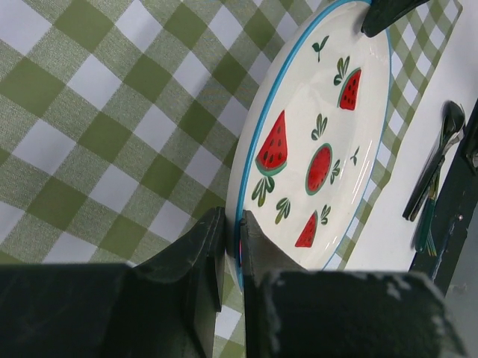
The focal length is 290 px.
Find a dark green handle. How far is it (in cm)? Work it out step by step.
Pixel: (429, 209)
Endpoints: (417, 251), (431, 198)
Span in the image = √((431 - 417)² + (251 - 198)²) = 55 px
Physical span ≈ 8.0 cm
Distance = focal length · physical span / span in the image = 290 · 8.0 / 55 = 42.2 cm
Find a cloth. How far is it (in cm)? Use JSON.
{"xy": [127, 95], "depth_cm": 19.5}
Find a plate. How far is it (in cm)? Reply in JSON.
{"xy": [308, 147], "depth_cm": 19.0}
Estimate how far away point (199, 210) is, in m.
0.233
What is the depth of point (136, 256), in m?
0.209
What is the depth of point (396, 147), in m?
0.374
